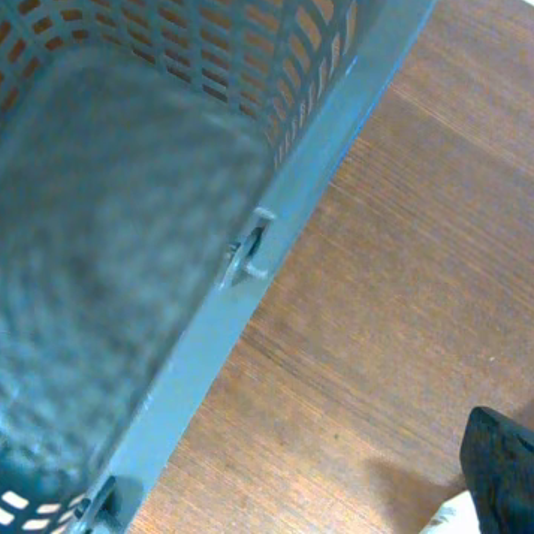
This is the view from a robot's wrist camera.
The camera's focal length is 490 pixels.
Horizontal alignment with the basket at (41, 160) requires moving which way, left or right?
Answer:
Left.
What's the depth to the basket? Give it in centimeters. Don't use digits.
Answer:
Forty-three centimetres.
